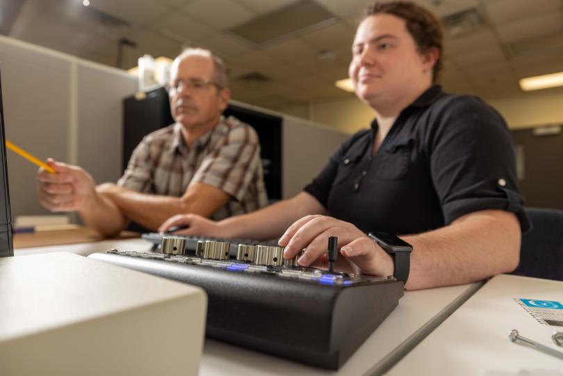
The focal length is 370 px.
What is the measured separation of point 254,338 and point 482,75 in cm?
519

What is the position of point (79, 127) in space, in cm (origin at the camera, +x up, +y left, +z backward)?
(22, 75, -138)

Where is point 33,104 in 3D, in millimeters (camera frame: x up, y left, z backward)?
(275, 820, -1227)

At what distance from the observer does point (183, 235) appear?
0.69m

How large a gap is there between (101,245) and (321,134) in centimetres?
180

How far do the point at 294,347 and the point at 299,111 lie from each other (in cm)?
616

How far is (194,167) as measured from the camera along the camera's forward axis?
1197 millimetres

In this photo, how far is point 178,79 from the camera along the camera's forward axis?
4.06ft

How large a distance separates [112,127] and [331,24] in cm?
246

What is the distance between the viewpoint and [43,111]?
1.26 m

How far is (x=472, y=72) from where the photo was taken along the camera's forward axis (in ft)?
14.6

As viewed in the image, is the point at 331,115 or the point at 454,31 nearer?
the point at 454,31

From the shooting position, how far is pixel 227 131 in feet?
3.98

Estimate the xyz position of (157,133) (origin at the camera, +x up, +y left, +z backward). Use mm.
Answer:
(190, 433, -1293)

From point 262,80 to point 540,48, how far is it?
10.1 feet

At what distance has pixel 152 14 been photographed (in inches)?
121

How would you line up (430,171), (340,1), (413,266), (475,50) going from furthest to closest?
1. (475,50)
2. (340,1)
3. (430,171)
4. (413,266)

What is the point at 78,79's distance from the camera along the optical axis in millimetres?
1383

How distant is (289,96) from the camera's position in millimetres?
5648

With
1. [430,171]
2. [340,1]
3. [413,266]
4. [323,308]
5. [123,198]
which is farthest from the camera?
[340,1]

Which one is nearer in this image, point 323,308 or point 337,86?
point 323,308

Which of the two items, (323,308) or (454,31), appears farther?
(454,31)

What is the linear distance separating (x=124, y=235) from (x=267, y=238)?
40 centimetres
